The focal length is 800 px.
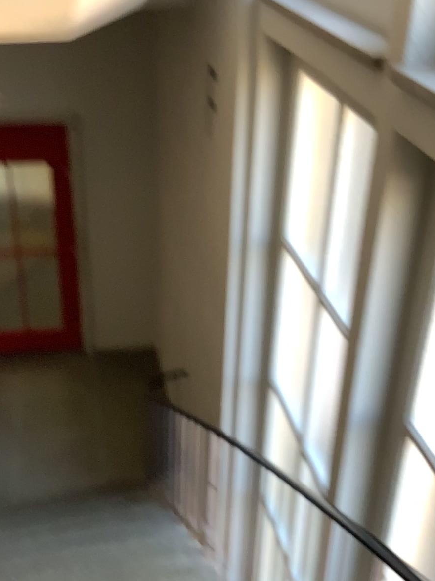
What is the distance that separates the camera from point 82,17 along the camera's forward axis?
3.95m

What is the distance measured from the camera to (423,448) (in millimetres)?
2656

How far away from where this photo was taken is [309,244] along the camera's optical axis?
149 inches

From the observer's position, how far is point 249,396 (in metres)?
4.87

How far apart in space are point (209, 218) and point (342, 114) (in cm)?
171

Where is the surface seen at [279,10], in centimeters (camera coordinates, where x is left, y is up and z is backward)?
(-27, 121, -357)

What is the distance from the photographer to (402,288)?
2.62 m

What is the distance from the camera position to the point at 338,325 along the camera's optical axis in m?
3.49

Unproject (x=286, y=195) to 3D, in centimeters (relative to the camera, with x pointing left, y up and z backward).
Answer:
(-35, 48, -410)

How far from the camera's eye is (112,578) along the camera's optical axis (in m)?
4.18

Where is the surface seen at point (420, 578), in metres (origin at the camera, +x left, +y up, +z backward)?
(-0.69, -0.97, -2.64)

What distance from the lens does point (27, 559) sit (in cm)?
456

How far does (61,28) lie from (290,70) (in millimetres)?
1190

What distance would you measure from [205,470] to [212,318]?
95 cm

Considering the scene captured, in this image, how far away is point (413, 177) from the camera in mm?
2453
